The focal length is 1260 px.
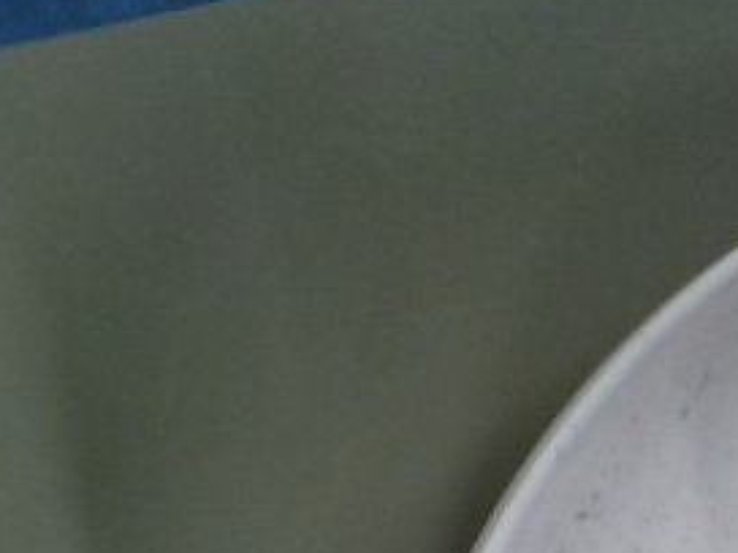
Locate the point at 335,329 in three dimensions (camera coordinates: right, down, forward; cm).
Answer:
(-0.5, 0.8, 19.7)

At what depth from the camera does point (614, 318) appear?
0.209 m

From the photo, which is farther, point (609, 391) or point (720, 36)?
point (720, 36)

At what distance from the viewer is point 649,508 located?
7.86 inches

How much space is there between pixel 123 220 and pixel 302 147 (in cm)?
3.0

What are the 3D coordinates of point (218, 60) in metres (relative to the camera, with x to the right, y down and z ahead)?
(-0.023, -0.033, 0.191)

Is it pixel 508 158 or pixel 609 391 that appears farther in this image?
pixel 508 158

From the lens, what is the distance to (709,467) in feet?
0.667

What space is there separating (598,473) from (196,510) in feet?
0.197

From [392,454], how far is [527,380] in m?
0.025

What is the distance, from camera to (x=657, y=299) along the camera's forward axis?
0.211 m

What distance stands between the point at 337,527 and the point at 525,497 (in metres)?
0.035

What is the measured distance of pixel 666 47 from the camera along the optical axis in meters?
0.210

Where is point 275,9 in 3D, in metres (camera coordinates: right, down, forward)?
(-0.014, -0.041, 0.193)

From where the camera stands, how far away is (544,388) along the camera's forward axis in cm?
20.6

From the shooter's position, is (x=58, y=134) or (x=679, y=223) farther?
(x=679, y=223)

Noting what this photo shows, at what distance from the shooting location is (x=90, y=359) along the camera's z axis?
0.616 ft

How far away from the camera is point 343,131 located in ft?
0.645

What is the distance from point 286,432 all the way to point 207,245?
0.103ft

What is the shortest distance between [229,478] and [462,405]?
0.127 feet

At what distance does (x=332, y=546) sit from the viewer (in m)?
0.198
